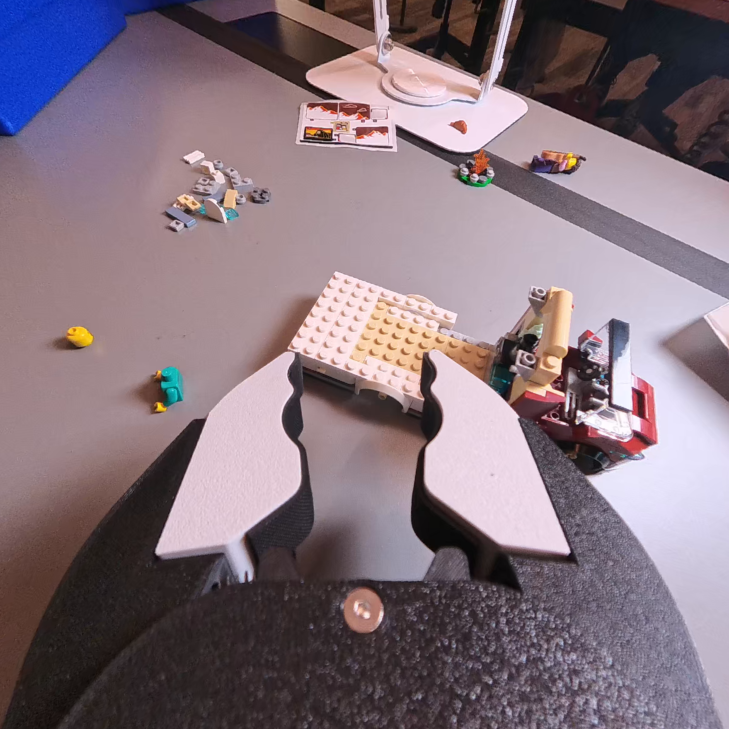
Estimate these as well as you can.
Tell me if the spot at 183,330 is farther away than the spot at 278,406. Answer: Yes
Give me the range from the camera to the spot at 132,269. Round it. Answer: Approximately 23 centimeters
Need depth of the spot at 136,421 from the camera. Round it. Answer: Approximately 18 centimeters
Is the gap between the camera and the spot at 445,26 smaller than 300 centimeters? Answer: Yes
